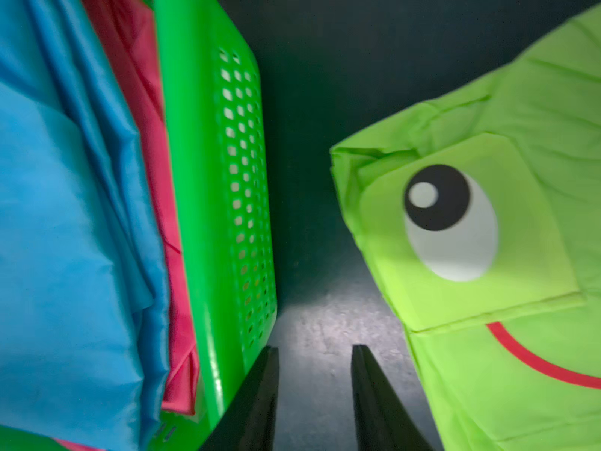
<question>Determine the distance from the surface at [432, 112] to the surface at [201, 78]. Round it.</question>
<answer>roughly 0.10 metres</answer>
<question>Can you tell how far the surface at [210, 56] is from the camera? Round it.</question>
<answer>roughly 0.09 metres</answer>
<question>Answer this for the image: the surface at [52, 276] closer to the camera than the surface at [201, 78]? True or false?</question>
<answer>false</answer>
